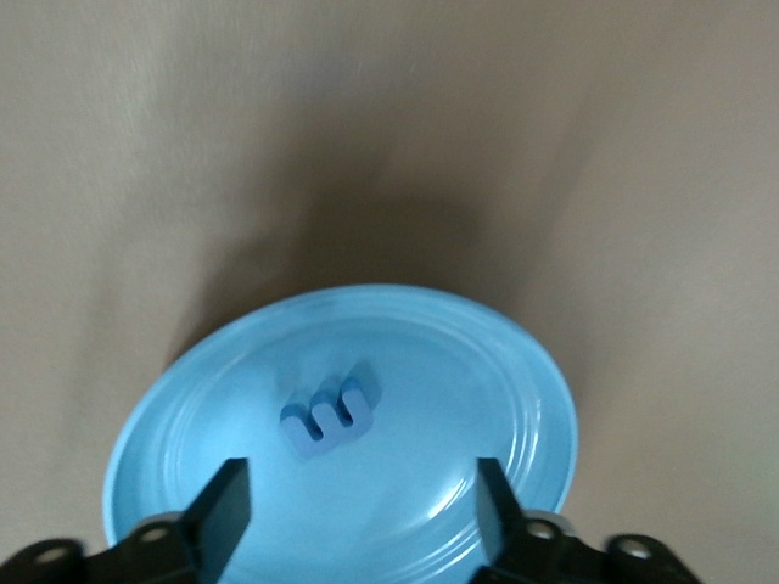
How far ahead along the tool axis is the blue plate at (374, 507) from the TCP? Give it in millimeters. 59 mm.
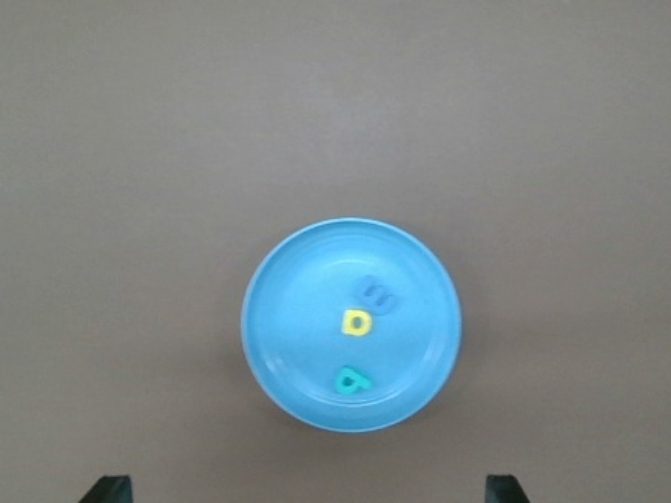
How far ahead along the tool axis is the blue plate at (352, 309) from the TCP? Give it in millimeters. 396 mm.
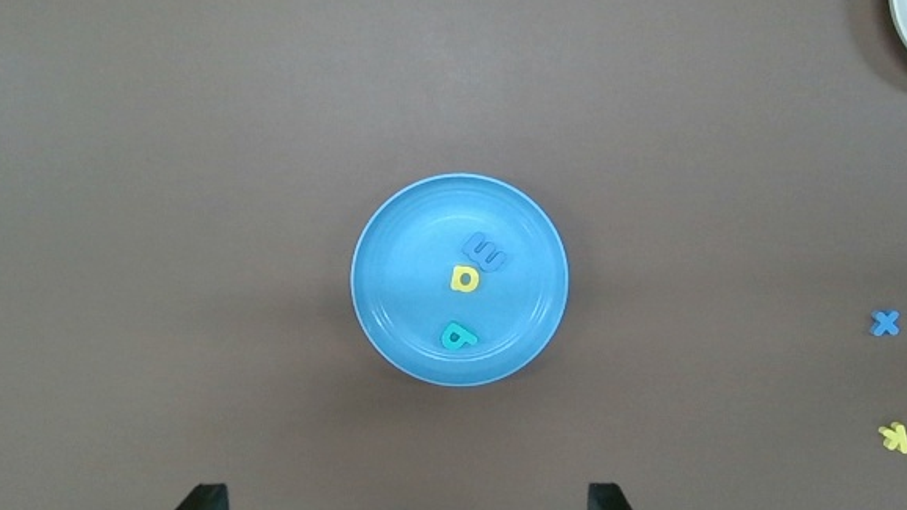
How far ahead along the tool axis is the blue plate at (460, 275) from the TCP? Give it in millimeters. 410 mm.
